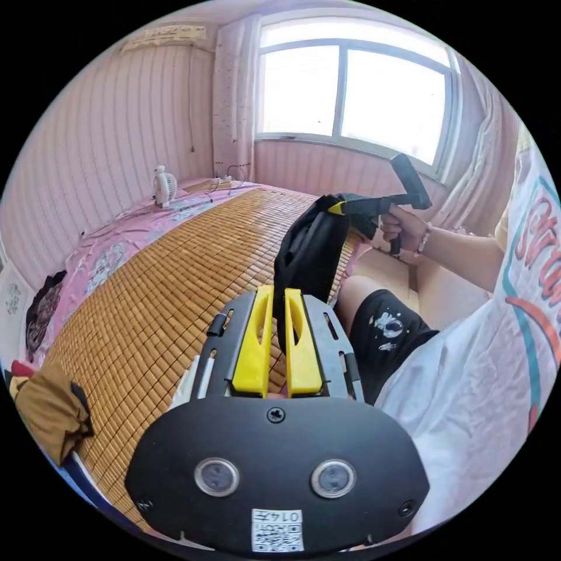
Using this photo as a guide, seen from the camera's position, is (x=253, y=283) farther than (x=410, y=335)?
Yes

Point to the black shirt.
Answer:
(310, 251)

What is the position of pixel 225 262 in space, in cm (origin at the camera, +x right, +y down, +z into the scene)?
(-19.9, -8.2, 54.0)

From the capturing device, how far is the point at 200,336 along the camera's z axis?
36.3 cm

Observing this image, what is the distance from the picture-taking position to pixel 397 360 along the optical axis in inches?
9.24

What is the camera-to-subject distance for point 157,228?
0.720m

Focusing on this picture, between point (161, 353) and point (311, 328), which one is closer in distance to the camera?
point (311, 328)

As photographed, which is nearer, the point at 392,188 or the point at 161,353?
the point at 161,353

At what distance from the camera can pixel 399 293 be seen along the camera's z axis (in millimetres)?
1228

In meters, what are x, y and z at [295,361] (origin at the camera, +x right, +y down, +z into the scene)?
(0.005, 0.034, 0.070)

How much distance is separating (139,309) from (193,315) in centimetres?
21.1

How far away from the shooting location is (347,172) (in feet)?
3.761

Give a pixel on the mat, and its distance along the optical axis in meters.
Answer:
[175,304], 0.422 meters

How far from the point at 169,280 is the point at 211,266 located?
0.507 ft

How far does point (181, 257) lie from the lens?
1.827 ft

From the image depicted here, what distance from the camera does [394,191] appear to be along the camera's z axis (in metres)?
1.033

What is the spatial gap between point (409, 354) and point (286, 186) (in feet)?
5.760

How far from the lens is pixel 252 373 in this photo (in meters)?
0.064

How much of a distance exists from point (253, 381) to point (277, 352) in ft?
1.013
